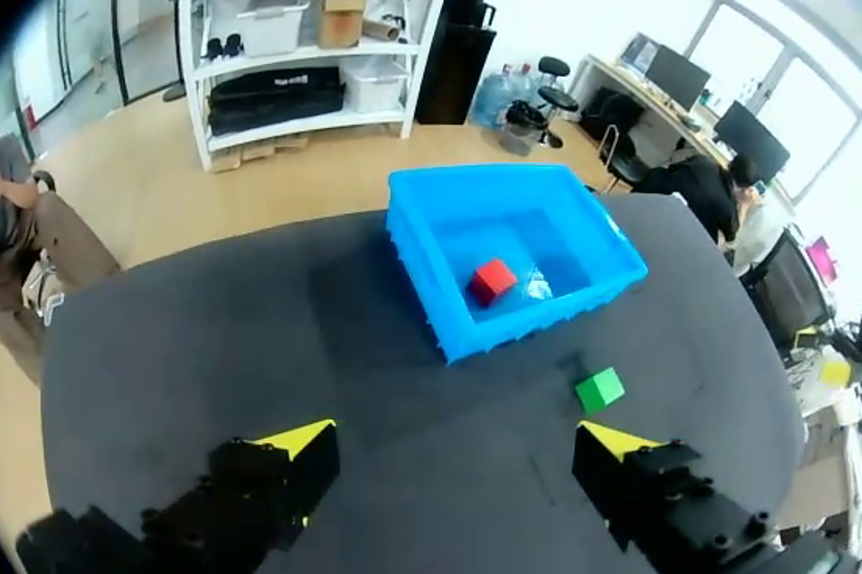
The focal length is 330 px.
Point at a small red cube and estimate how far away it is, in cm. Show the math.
Pixel: (494, 279)
Edges: (473, 295), (507, 268)
Size in pixels = sqrt((507 - 473)**2 + (295 - 268)**2) = 43 px
Actual size ~ 4.0 cm
Depth = focal length * actual size / size in pixels = 330 * 4.0 / 43 = 30.7 cm
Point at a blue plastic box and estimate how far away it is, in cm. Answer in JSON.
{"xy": [531, 217], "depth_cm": 39.3}
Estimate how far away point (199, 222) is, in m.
1.06
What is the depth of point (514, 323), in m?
0.23
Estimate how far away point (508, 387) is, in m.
0.27
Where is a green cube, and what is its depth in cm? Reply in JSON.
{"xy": [598, 392], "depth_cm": 26.4}
